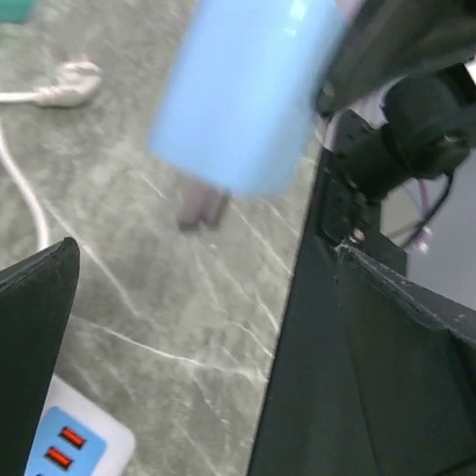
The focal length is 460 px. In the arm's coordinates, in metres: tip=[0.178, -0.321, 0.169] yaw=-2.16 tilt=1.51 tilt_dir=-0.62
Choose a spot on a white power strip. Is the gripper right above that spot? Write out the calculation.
White power strip: at (79, 435)
Spot straight below the gripper: (81, 368)
Offset right in the image ≈ -0.001 m
Offset up in the image ≈ -0.039 m
Image right, in the arm's axes = (cos(yaw), sin(yaw)) = (cos(-2.16), sin(-2.16)) = (-0.556, -0.831)
Image up, in the arm's axes = (-sin(yaw), cos(yaw)) = (0.831, -0.556)
Move = offset right × image right + offset up × image up = -0.001 × (-0.556, -0.831) + (-0.039) × (0.831, -0.556) = (-0.032, 0.023) m
Goal = tip + move = (0.178, -0.321) + (-0.032, 0.023) = (0.146, -0.298) m
Length of the move = √((-0.032)² + 0.023²) = 0.039 m
Lined up (within 0.02 m)? 0.039 ≥ 0.02, so no
